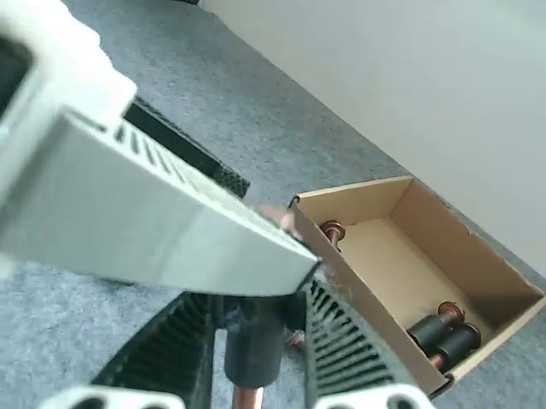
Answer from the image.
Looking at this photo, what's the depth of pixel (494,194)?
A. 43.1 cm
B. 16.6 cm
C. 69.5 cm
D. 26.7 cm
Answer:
A. 43.1 cm
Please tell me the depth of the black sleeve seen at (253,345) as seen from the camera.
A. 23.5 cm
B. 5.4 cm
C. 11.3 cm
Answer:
C. 11.3 cm
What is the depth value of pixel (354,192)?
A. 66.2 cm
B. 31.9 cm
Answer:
B. 31.9 cm
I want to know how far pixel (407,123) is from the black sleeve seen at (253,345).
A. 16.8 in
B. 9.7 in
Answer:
A. 16.8 in
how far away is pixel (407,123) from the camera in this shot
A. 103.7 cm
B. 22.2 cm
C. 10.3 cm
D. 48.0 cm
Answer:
D. 48.0 cm
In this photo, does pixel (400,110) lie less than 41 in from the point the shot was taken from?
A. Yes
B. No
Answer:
A. Yes
